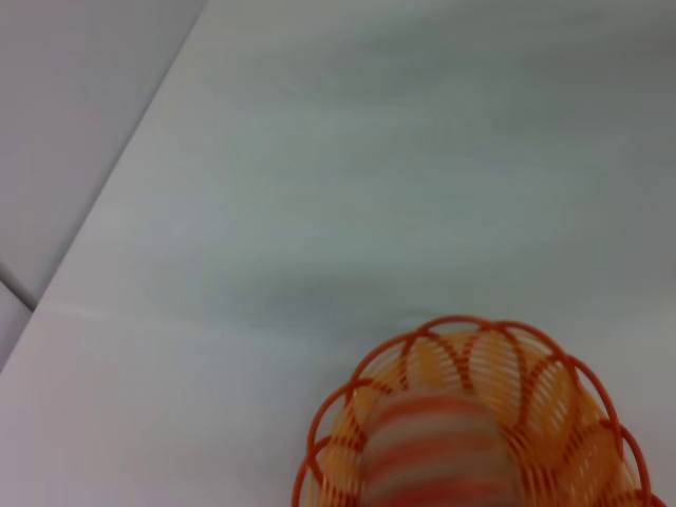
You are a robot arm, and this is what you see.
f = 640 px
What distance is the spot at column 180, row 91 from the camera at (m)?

0.518 meters.

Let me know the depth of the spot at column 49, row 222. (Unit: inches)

16.0 inches.

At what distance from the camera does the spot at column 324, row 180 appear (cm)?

42.6 centimeters.

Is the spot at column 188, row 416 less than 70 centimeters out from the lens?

Yep.

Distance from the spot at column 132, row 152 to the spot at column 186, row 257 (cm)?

12.1 centimeters.

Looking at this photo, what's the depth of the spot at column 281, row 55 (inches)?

20.5 inches.

